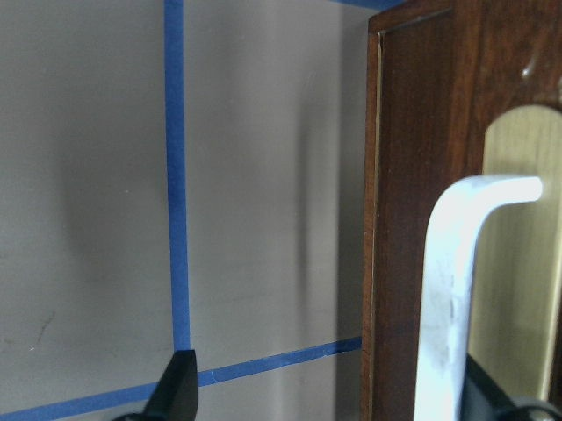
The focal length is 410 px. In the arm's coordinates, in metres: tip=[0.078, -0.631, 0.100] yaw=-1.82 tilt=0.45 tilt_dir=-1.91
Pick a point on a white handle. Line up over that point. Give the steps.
White handle: pixel (457, 289)
Where the gripper would land: (231, 281)
Error right in the image ≈ 0.026 m
Error up in the image ≈ 0.037 m
Image right, in the arm's axes = (cos(yaw), sin(yaw)) = (cos(-1.82), sin(-1.82)) = (-0.247, -0.969)
Image up, in the arm's axes = (-sin(yaw), cos(yaw)) = (0.969, -0.247)
Move = error right × image right + error up × image up = 0.026 × (-0.247, -0.969) + 0.037 × (0.969, -0.247) = (0.029, -0.034) m
Target = tip + move = (0.078, -0.631) + (0.029, -0.034) = (0.107, -0.665) m
Distance to move = √(0.029² + (-0.034)²) = 0.045 m
Lined up to begin with (within 0.02 m)? 0.045 ≥ 0.02, so no
